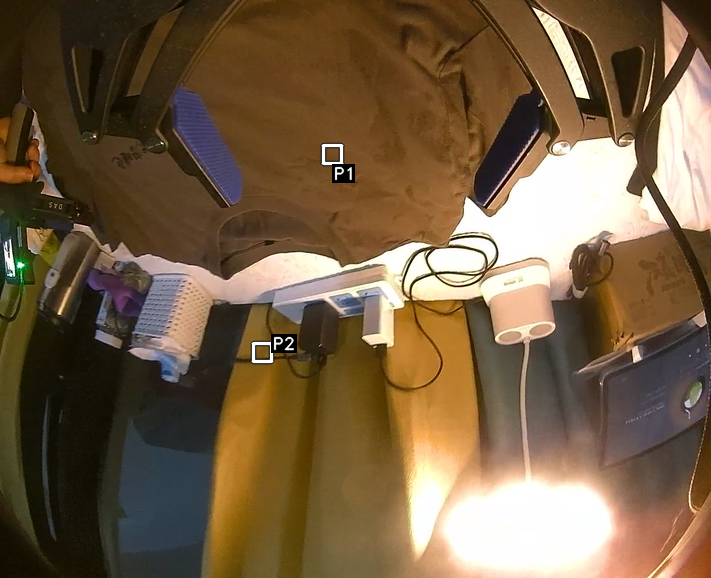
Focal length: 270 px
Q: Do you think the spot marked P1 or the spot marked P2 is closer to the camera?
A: the spot marked P1
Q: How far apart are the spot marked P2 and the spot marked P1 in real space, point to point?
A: 30.2 cm
